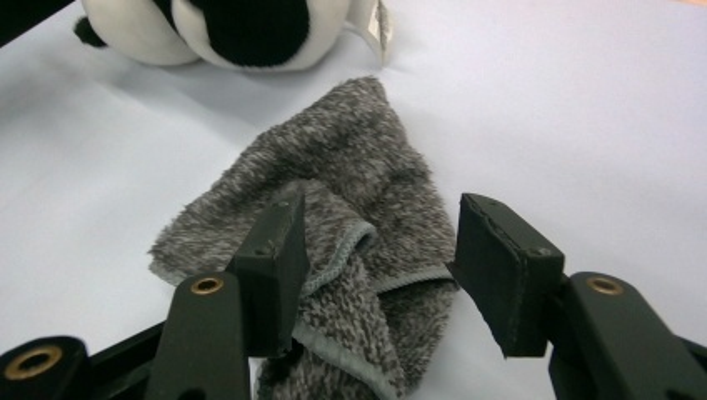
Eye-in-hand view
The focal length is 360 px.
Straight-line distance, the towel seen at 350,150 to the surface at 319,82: 11.3 centimetres.
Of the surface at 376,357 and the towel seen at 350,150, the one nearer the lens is the surface at 376,357.
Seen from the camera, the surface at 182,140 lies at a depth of 27.9 centimetres.
